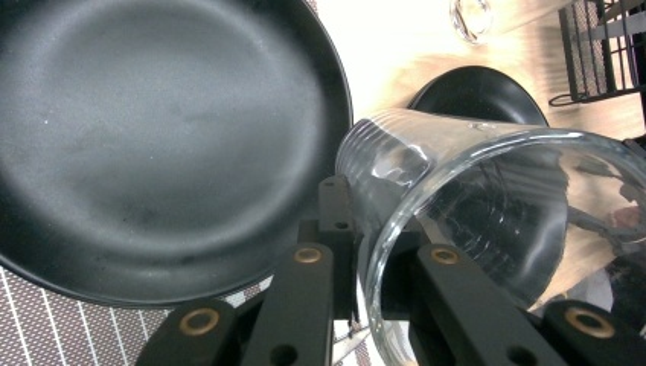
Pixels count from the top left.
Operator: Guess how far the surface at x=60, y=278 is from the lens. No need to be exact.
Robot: 0.15 m
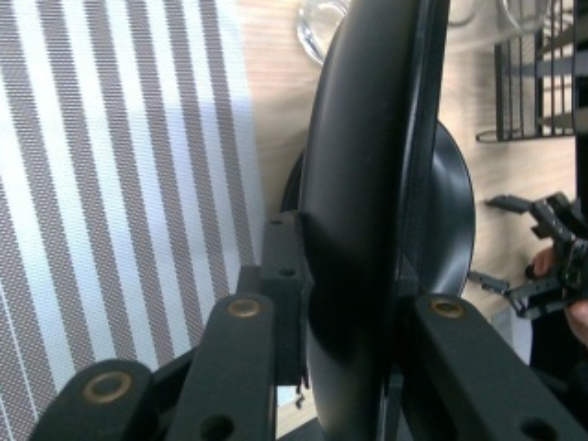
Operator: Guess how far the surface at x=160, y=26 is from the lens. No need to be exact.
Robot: 0.24 m
